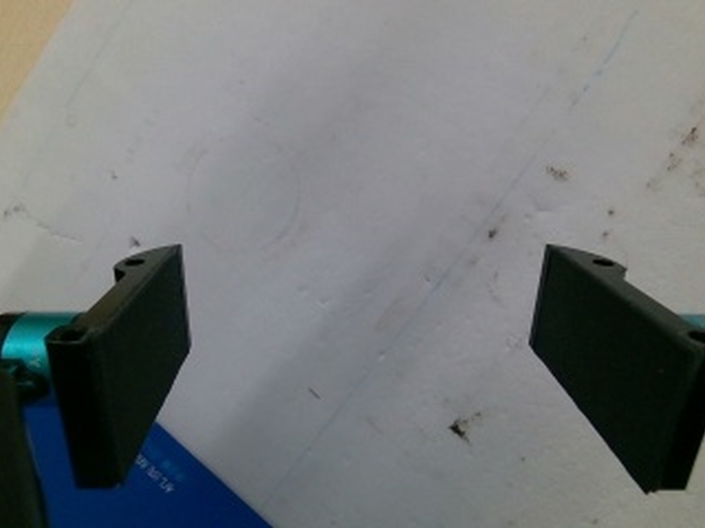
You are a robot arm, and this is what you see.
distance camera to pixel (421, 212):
19 centimetres.
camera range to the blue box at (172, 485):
20 centimetres.
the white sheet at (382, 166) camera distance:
19 centimetres.
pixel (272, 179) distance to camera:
20 centimetres.
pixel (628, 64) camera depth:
18 centimetres.
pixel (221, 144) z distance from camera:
20 centimetres.
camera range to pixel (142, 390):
8 centimetres.
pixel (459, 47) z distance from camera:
19 centimetres.
